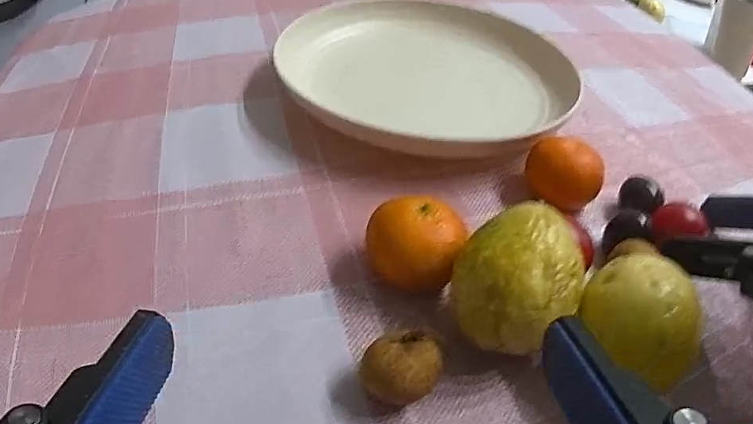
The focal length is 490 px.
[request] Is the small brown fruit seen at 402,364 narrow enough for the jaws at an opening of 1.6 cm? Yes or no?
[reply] No
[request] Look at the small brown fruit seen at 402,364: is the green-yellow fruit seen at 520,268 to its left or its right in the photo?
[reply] Right
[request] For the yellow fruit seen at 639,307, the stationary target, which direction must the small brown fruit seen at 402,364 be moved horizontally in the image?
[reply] Right
